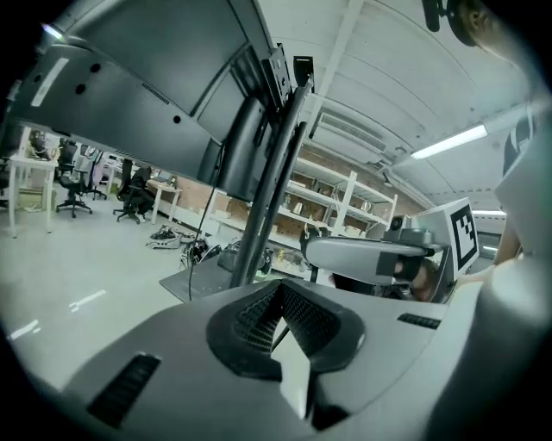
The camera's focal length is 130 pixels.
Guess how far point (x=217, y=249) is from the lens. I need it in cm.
141.6 cm
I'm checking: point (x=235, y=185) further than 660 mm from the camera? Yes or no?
no
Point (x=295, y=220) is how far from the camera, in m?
2.585 m
